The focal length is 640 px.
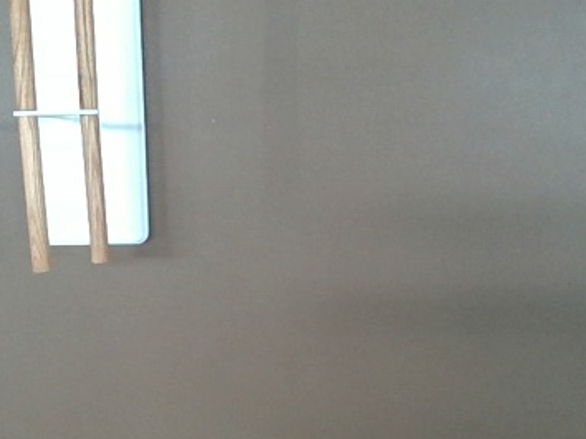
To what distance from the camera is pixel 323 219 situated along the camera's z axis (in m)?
0.614

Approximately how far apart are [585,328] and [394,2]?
0.360 meters

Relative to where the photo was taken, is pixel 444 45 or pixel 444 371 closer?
pixel 444 45

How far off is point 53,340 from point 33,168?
0.725 feet

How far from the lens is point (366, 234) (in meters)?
0.618

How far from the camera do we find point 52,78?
57.8 centimetres

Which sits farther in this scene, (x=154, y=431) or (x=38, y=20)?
(x=154, y=431)

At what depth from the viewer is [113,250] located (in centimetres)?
60.7

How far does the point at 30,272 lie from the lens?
605mm

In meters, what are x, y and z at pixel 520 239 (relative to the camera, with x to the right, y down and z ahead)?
(0.214, 0.019, 0.626)

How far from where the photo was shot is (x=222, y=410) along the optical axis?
0.634m

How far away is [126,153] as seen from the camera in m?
0.588

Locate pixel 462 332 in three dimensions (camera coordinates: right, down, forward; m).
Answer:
(0.164, 0.110, 0.635)

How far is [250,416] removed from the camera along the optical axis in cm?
63.6

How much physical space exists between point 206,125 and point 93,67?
133mm

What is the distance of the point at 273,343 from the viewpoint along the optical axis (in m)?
0.627

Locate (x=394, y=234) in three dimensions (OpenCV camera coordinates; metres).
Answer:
(0.095, 0.015, 0.619)

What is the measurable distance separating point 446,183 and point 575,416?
0.886 ft

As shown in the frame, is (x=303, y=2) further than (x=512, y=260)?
No

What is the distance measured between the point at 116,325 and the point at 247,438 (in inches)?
6.85

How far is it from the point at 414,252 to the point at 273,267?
0.442 feet
